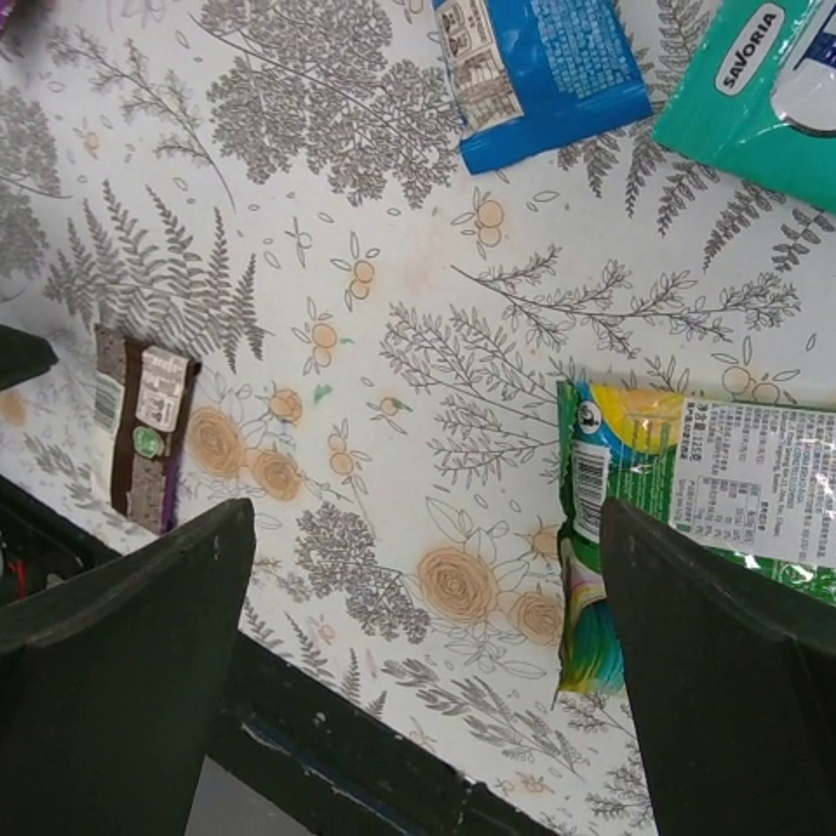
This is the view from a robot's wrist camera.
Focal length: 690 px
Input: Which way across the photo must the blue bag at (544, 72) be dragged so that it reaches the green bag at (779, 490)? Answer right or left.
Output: right
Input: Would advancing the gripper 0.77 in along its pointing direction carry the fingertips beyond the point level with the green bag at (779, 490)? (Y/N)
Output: N
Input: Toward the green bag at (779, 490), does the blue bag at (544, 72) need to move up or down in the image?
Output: down
